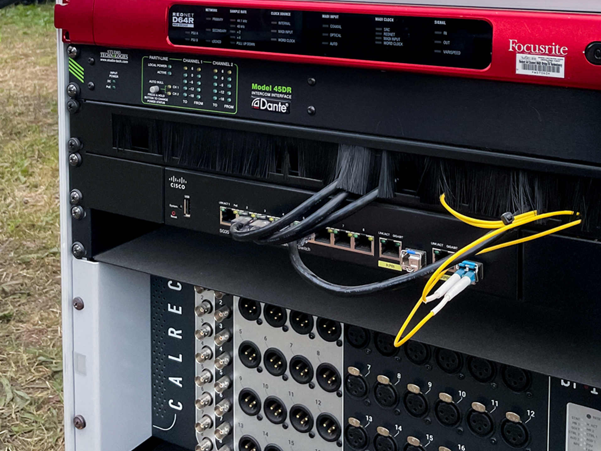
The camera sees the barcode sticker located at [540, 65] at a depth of 0.890 m.
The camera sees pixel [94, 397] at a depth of 1.158 m.
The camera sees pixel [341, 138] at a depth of 0.987 m.
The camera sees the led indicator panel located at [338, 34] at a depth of 0.967 m.
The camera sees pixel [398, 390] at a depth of 1.069 m.
